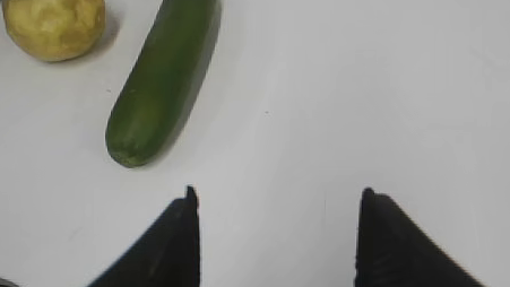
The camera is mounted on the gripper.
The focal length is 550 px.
**Question:** Is a rightward move in the image the correct choice for getting from the cucumber to the pear?
**Answer:** no

**Question:** After releasing the cucumber, which way in the camera image should the wrist move to get to the pear, right or left?
**Answer:** left

**Question:** To crop the cucumber out of the photo while keeping the pear, which edge should you trim from: bottom or top?
**Answer:** bottom

